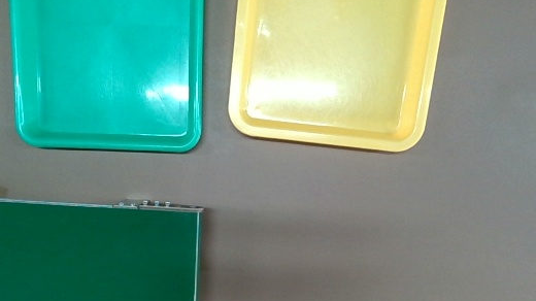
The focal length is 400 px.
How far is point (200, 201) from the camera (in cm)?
57.5
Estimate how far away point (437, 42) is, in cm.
52.3
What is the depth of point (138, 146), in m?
0.547
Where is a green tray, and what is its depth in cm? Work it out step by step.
Position in the image: (106, 32)
Edges: (13, 56), (201, 56)
Size in pixels = 201 - 13 = 188 px
Physical size ~ 25.1 cm
Distance = focal length * physical size / size in pixels = 400 * 25.1 / 188 = 53.4 cm
